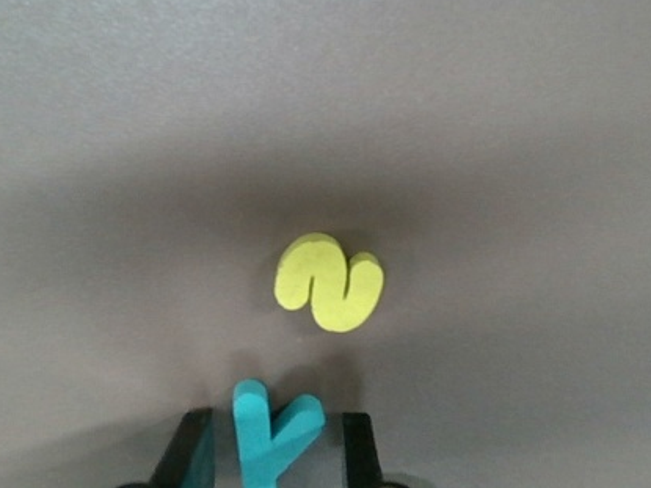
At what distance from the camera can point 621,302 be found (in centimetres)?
16.3

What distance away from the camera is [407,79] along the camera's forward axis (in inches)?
5.61

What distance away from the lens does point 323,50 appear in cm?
13.9

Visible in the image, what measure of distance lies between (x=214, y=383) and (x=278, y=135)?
65mm

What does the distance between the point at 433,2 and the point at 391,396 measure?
0.326ft

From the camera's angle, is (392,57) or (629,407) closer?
(392,57)

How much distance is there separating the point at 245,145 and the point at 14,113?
5.3 centimetres

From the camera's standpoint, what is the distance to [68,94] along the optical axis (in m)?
0.135

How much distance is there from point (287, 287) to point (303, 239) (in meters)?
0.012

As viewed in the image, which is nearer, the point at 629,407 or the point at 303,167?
the point at 303,167

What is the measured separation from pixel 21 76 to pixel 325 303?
0.284ft

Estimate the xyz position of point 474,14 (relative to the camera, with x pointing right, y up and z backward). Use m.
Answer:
(0.035, 0.054, -0.140)

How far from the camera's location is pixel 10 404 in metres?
0.152

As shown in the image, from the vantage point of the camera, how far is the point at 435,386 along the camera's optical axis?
16.3 centimetres

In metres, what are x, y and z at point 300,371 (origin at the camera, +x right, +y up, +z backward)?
(-0.007, -0.033, -0.158)

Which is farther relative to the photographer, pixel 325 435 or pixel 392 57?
pixel 325 435

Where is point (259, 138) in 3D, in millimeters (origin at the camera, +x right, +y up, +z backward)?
(-16, 25, -142)

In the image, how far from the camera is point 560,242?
6.19 inches

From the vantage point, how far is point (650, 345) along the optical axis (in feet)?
0.551

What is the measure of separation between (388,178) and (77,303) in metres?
0.082

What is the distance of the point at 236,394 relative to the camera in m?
0.153
